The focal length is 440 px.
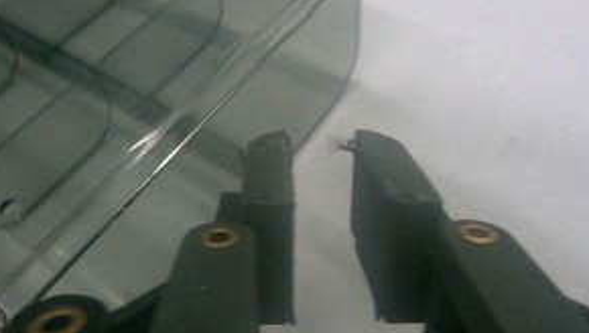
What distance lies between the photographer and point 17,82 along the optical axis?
177 mm

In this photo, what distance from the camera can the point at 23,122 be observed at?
16.4 cm

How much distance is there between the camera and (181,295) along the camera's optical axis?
0.187 feet

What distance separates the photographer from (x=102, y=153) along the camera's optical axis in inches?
5.97

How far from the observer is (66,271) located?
0.411ft

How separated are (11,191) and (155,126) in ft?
0.171

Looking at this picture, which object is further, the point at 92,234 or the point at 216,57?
the point at 216,57

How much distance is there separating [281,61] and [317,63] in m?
0.022

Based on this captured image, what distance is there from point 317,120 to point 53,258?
93 mm

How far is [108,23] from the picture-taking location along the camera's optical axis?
0.192 meters

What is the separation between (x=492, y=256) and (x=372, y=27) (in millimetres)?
129

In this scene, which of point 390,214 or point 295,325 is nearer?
point 390,214

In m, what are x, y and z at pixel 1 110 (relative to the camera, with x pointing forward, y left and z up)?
(0.169, 0.114, 0.022)

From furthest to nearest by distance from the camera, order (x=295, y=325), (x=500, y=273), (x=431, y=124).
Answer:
(x=431, y=124) > (x=295, y=325) > (x=500, y=273)

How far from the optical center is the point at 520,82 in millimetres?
151

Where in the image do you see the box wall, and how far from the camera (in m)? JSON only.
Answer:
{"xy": [307, 59], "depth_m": 0.122}

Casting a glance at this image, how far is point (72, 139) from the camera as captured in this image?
15.7 centimetres

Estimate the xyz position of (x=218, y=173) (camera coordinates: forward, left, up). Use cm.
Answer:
(14.1, 2.4, -0.2)
